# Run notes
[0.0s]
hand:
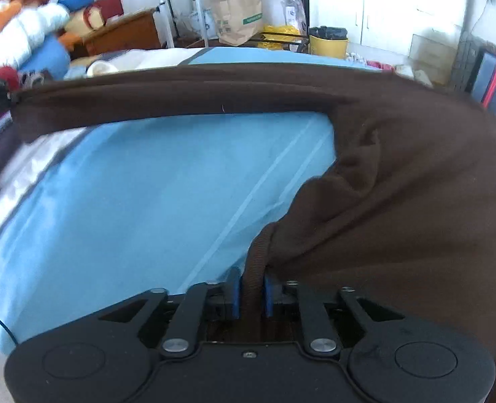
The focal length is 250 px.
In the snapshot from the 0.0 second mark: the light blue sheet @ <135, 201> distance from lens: 24.8 centimetres.
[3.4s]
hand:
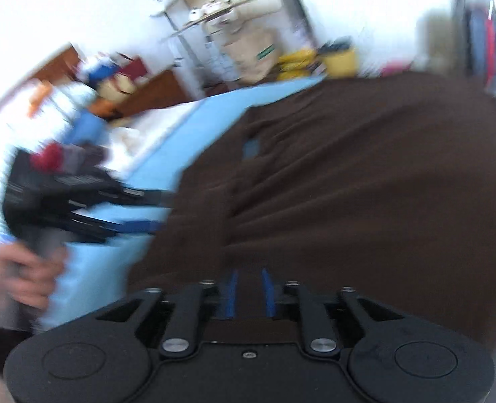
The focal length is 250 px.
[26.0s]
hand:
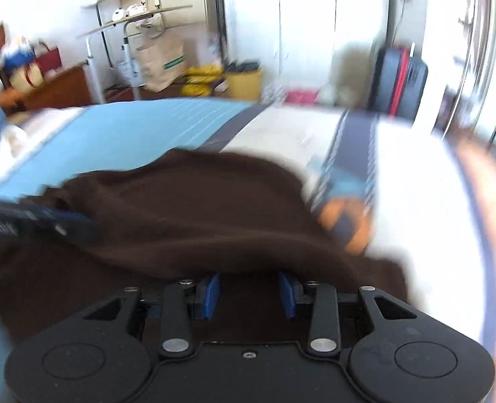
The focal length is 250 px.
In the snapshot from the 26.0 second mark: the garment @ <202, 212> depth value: 20.4 centimetres.
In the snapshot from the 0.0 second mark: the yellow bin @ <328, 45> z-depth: 112.7 centimetres.
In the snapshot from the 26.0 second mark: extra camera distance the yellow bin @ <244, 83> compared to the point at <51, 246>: 116.4 centimetres.
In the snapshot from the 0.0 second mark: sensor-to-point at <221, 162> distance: 26.8 centimetres.
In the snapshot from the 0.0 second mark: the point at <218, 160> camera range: 26.9 centimetres.
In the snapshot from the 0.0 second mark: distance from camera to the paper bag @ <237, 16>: 116.5 centimetres.
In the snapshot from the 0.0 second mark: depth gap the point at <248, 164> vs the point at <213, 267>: 7.0 centimetres.
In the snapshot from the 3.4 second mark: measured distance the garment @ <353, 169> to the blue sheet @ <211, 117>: 41.3 centimetres.
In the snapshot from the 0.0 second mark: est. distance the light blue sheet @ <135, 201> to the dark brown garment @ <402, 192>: 26.3 centimetres.
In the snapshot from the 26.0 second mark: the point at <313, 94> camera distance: 159.8 centimetres.
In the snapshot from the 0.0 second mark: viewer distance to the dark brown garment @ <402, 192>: 19.3 centimetres.
